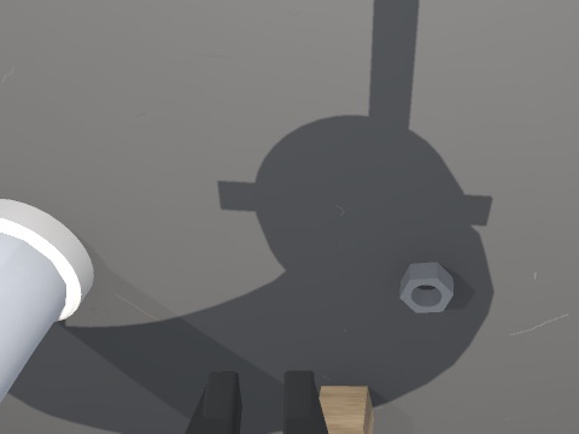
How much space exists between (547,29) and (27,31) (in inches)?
9.35

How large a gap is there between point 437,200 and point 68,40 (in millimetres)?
198

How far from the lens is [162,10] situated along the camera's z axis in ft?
0.852

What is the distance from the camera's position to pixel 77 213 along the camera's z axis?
0.347 m

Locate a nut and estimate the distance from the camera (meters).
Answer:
[422,295], 0.325 meters

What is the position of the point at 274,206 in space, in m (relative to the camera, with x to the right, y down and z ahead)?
(-0.008, -0.006, 0.314)

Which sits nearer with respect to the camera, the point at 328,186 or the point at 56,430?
the point at 328,186

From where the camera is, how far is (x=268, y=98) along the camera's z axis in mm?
275

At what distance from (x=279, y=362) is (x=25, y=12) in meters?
0.259

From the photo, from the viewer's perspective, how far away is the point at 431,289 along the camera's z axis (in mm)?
327

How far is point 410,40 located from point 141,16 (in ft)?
0.401

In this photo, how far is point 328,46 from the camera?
25.4 cm

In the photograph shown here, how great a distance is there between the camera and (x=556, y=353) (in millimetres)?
338

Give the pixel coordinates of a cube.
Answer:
[346,409]

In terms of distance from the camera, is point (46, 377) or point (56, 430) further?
point (56, 430)

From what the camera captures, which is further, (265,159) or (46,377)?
(46,377)

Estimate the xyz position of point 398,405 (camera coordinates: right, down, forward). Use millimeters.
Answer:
(77, 133, 398)

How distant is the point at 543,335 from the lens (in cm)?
33.2

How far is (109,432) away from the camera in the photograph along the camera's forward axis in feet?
1.631
